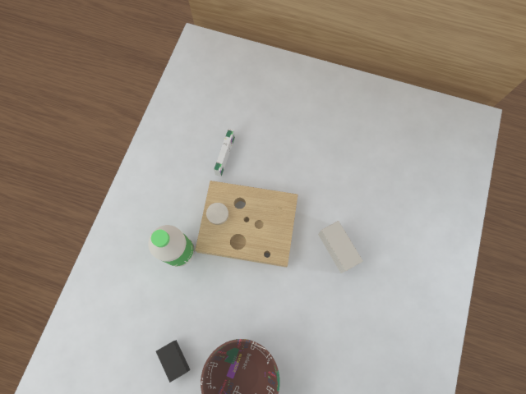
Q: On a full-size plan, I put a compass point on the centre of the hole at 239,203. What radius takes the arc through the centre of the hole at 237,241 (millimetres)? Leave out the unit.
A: 84
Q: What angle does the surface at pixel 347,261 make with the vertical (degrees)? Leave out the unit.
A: 89
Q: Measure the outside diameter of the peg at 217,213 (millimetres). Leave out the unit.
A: 46
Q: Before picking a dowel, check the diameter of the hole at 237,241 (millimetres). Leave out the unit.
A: 34
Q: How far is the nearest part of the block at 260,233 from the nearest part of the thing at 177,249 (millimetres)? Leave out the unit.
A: 6
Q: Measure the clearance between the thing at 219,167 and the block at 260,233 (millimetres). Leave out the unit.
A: 22
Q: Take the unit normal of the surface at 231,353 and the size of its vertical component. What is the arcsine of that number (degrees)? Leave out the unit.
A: 42
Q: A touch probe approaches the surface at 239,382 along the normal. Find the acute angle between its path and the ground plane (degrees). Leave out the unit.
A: 90
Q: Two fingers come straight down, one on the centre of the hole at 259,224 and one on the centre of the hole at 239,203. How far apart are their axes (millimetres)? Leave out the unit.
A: 62
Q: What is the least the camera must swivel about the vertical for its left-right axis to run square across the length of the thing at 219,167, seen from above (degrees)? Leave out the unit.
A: 17
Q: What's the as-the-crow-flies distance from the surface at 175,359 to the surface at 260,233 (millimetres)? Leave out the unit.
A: 294
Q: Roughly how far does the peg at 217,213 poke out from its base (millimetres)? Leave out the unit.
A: 12
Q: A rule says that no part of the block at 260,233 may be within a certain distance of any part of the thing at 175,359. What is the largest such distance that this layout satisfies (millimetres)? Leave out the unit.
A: 179
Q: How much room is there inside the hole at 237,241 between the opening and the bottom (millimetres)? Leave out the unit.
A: 22
